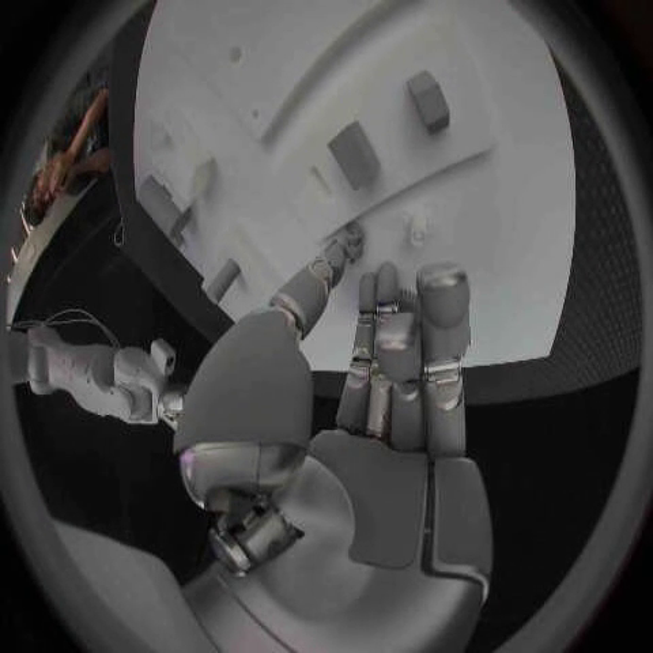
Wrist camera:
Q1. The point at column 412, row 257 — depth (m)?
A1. Looks like 0.117 m.

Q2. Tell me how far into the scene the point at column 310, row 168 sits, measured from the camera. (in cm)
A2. Estimated at 9.2 cm.

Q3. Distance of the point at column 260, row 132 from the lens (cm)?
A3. It's 8.3 cm away.

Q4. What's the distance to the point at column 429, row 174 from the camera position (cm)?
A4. It's 7.2 cm away.

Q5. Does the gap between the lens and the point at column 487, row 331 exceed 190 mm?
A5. No.

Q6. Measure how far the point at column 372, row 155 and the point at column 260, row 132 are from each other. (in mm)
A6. Estimated: 69 mm.

